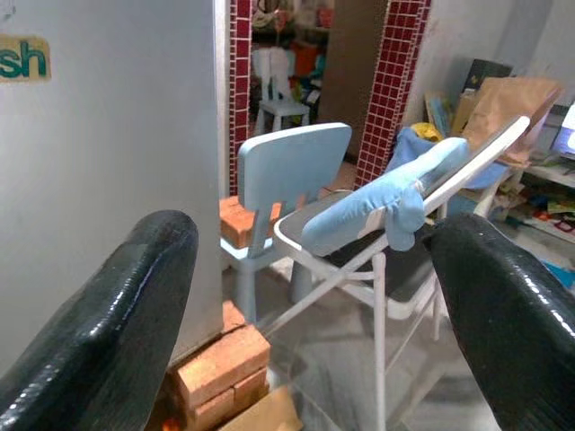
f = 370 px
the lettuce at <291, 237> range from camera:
Not found
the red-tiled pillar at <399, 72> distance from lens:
149.7 centimetres
